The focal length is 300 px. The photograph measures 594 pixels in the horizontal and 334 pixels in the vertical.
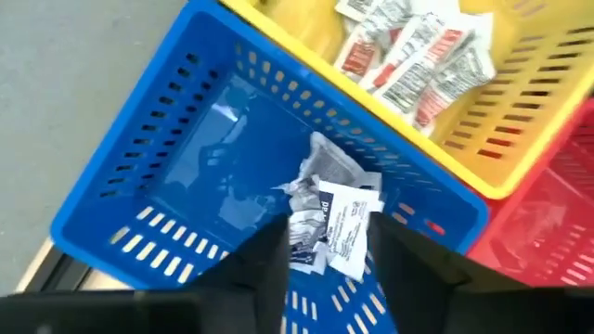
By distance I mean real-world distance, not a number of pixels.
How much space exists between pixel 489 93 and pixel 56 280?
0.256 metres

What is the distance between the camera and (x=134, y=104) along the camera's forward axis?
0.363 ft

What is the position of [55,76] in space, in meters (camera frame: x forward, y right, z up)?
(0.155, -0.127, 0.049)

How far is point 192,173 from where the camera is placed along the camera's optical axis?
0.167 metres

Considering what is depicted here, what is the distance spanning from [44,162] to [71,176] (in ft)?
0.051

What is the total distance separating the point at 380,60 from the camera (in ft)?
0.508

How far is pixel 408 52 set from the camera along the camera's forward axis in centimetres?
15.1

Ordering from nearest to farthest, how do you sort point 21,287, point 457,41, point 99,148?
point 99,148 → point 457,41 → point 21,287

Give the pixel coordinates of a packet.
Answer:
[339, 218]

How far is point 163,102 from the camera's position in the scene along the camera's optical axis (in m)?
0.126

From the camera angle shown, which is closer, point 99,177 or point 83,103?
point 99,177

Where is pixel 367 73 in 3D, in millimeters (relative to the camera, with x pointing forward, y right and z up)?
(156, 35, 50)

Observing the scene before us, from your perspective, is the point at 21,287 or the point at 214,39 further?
the point at 21,287

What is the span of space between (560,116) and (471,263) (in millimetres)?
101

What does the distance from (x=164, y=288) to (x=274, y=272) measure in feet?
0.253

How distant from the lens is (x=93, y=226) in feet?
0.414

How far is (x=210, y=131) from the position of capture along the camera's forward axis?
16.4 cm

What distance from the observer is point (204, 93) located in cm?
15.4
